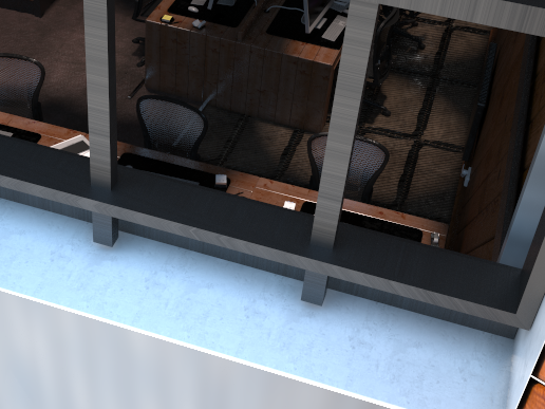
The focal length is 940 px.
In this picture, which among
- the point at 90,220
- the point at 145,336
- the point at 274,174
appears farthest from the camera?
the point at 274,174

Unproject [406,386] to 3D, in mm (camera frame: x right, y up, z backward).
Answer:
(340, -465, -2453)

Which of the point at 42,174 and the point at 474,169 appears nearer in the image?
the point at 42,174

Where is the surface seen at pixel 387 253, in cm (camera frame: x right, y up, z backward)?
(29, -12, -246)

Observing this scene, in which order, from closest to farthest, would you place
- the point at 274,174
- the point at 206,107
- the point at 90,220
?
the point at 90,220
the point at 274,174
the point at 206,107

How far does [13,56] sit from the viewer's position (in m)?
7.14

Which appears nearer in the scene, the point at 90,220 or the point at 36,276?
the point at 36,276

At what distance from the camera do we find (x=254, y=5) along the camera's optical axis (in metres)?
8.69

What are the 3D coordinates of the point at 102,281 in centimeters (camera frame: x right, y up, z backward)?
(-48, -22, -262)

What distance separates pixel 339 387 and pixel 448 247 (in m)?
5.15

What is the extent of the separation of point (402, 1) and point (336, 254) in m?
0.75

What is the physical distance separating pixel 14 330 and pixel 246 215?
5.12 feet

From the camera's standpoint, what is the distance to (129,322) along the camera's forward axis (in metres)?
2.51

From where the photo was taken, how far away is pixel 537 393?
213 centimetres

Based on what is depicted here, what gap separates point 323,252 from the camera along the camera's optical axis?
2.44 meters

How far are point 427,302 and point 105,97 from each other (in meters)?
0.96

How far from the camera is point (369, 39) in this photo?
2037 millimetres

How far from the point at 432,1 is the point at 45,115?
271 inches

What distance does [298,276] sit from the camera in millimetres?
2686

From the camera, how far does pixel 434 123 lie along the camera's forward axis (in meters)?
8.82

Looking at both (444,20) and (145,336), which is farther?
(444,20)

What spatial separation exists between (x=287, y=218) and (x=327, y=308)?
293mm

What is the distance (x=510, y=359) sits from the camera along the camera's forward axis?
256cm
